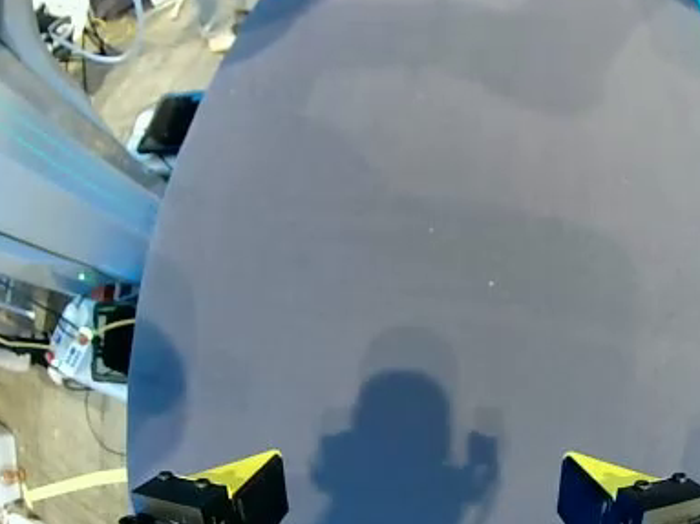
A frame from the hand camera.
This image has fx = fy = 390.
[request] Estimate the camera's range to pixel (101, 420).
[A] 1.95 m
[B] 3.32 m
[C] 5.64 m
[D] 1.15 m
[reply] D
[request] How much depth separates pixel (360, 329) from pixel (225, 50)?
[A] 1.20 m
[B] 2.40 m
[reply] A
[request] I want to know how far pixel (562, 106) is from the camera.
[A] 1.89 m
[B] 1.02 m
[C] 0.30 m
[D] 0.56 m
[reply] C
[request] How distant is pixel (562, 106) from pixel (474, 247)?
[A] 0.55 m
[B] 0.25 m
[C] 0.37 m
[D] 0.17 m
[reply] D
[request] Distance between pixel (225, 50) and pixel (331, 229) please
[A] 2.61 m
[B] 1.60 m
[reply] B
[request] Tell me how far into the scene pixel (331, 229) sits, measured from the camera.
[A] 0.56 m
[B] 1.04 m
[C] 0.30 m
[reply] C
[request] Let me check the distance from pixel (439, 123) to pixel (360, 329).
[A] 0.30 m
[B] 0.12 m
[C] 0.07 m
[D] 0.19 m
[reply] D
[request] Let me know whether pixel (439, 123) is farther from the camera than 0.2 m.
[A] No
[B] Yes
[reply] B
